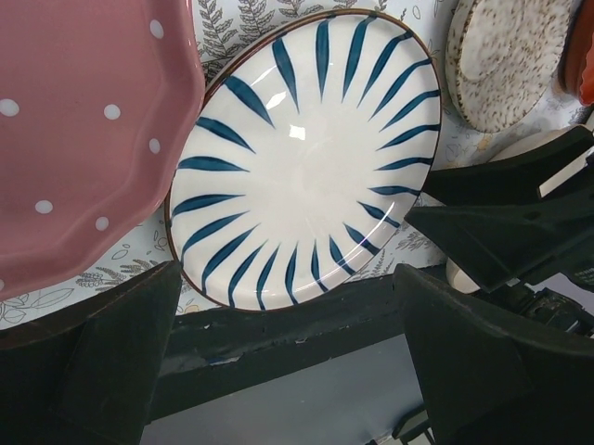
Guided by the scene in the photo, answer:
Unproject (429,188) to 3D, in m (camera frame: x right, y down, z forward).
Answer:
(0.118, -0.031, 0.306)

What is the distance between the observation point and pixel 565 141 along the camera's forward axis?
0.254 m

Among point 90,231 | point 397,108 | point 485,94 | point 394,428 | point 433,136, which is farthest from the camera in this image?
point 394,428

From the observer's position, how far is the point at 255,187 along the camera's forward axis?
0.220 m

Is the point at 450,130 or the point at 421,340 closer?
the point at 421,340

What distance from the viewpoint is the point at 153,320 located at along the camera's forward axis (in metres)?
0.121

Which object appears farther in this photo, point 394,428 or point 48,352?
point 394,428

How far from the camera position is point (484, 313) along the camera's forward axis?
0.091 m

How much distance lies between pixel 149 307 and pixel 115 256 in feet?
0.315

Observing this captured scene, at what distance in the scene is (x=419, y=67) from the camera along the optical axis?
0.225 m

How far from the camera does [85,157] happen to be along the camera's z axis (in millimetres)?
150

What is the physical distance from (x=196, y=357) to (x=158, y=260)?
0.364ft

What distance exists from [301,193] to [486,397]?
18.1 centimetres

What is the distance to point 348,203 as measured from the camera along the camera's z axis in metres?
0.274

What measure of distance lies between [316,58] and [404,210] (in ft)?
0.512

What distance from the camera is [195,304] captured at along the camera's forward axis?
0.254 meters

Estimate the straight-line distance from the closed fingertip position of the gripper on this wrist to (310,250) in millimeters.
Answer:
129

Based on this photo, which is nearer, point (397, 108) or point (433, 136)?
point (397, 108)

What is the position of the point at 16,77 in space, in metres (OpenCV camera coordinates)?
(-0.097, -0.052, 0.127)

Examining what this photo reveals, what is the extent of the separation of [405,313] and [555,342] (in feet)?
0.222

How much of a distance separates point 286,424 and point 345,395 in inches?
4.18

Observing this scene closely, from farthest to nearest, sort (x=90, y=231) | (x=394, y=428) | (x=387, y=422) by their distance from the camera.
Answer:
(x=394, y=428), (x=387, y=422), (x=90, y=231)

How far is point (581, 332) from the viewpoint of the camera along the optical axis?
45.7cm

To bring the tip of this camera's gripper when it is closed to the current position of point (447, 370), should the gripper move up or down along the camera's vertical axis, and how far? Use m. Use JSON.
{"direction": "down", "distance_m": 0.022}

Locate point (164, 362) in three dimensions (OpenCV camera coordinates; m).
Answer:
(-0.094, 0.103, 0.273)

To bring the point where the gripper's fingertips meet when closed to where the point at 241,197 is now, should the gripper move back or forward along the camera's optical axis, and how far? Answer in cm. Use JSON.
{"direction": "forward", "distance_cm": 6.6}

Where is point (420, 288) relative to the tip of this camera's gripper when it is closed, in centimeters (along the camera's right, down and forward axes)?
(4.5, 0.3, -3.0)
